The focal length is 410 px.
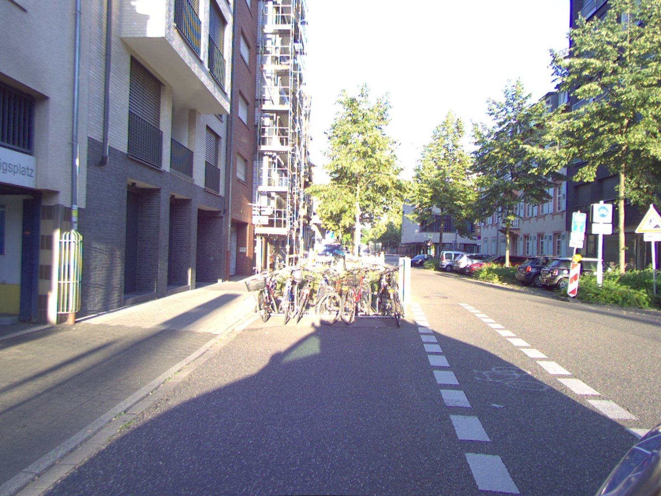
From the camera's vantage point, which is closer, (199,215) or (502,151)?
(199,215)

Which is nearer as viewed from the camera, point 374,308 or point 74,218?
point 74,218

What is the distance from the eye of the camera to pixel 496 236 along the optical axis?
42039mm

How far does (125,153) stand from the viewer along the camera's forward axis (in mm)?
9059

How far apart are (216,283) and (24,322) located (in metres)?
8.81

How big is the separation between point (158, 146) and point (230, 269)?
306 inches

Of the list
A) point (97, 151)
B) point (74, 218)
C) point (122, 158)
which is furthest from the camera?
point (122, 158)

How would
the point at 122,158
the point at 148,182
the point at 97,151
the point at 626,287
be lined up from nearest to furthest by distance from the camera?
the point at 97,151 < the point at 122,158 < the point at 148,182 < the point at 626,287

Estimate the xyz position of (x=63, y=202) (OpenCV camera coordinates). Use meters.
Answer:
(-4.75, -0.78, 7.13)

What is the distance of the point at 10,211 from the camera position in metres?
7.29

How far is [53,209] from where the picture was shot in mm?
7011

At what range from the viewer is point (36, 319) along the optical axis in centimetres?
699

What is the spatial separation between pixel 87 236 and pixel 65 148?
5.40ft

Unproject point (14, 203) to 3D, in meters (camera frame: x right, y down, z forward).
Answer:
(-5.77, -0.77, 7.30)

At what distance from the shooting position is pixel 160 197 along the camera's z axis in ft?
36.0

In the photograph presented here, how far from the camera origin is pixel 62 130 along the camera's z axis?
7.00 metres

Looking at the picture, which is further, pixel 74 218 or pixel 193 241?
pixel 193 241

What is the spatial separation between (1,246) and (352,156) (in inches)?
368

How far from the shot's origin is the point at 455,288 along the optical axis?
1659 cm

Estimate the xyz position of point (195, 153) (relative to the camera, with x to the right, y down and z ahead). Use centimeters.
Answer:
(-445, -297, 1329)

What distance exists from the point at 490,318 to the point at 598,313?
309 cm

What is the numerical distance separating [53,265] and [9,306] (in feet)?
4.23

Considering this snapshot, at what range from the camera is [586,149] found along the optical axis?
52.6 feet
